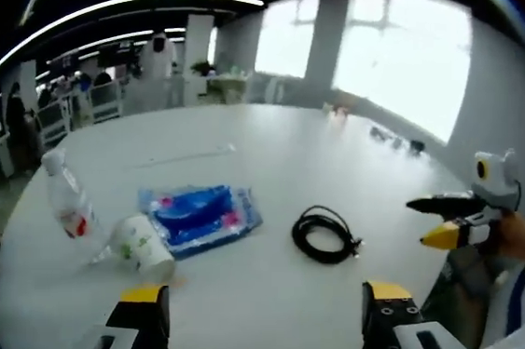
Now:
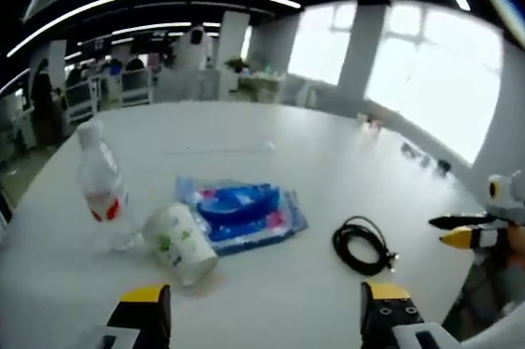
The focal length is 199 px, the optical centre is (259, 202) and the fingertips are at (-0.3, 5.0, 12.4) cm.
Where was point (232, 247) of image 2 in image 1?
[189, 249]
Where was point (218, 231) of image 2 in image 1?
[177, 235]
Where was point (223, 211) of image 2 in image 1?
[179, 216]
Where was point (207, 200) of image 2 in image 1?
[165, 207]
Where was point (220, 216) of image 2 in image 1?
[178, 221]
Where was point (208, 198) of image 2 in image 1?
[166, 205]
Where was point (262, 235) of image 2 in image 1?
[218, 236]
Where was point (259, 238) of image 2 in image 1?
[215, 239]
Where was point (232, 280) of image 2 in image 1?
[195, 281]
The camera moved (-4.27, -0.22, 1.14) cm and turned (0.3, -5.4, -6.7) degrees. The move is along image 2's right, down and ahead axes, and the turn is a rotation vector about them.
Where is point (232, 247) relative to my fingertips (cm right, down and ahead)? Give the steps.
Match in image 1: (189, 249)
Lens distortion: too large to triangulate
Depth: about 26.5 cm
Right of the camera = (x - centre x) * depth / focal length = (232 - 259) * 26.5 / 199 = -3.6 cm
Down from the camera = (y - centre y) * depth / focal length = (247 - 202) * 26.5 / 199 = 6.0 cm
Offset = (right, down, depth) - fingertips = (-3.6, 6.0, 26.5) - (-0.3, 5.0, 12.4) = (-3.3, 1.0, 14.1) cm
Would the fingertips close on that exact spot? no
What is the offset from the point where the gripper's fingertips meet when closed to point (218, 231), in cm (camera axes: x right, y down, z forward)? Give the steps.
Match in image 1: (177, 235)
Lens distortion: too large to triangulate
Depth: about 26.9 cm
Right of the camera = (x - centre x) * depth / focal length = (218 - 259) * 26.9 / 199 = -5.5 cm
Down from the camera = (y - centre y) * depth / focal length = (231 - 202) * 26.9 / 199 = 3.9 cm
Offset = (right, down, depth) - fingertips = (-5.5, 3.9, 26.9) - (-0.3, 5.0, 12.4) = (-5.2, -1.1, 14.5) cm
Would the fingertips close on that exact spot? no
